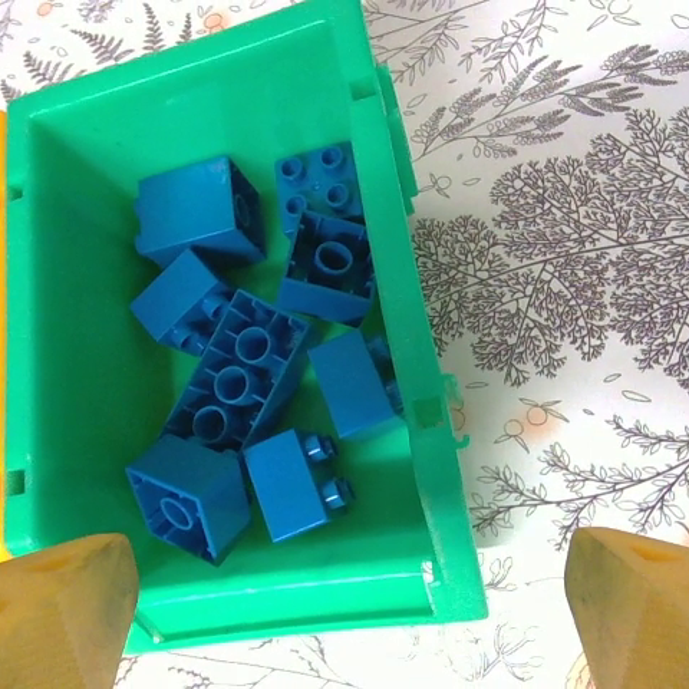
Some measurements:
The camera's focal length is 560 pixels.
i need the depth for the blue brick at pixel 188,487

0.167 meters.

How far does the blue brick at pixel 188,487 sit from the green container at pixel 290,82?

0.129 meters.

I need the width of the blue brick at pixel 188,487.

0.042 meters.

